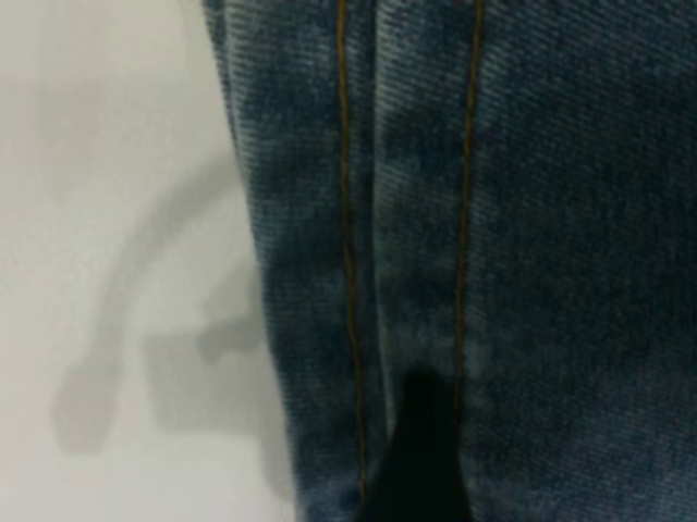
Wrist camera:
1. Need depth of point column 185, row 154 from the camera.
In this image, the depth of point column 185, row 154 is roughly 12.3 cm.
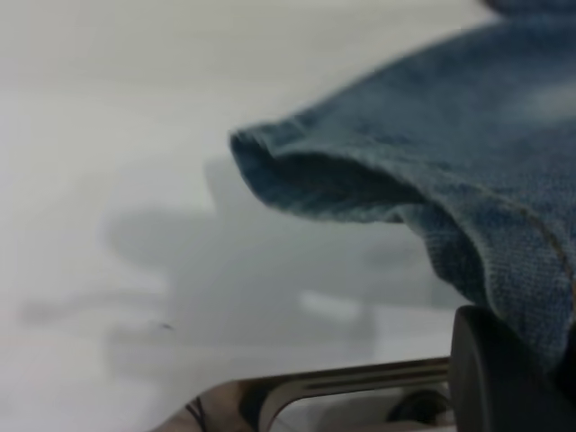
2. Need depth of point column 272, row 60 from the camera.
In this image, the depth of point column 272, row 60 is roughly 30.4 cm.
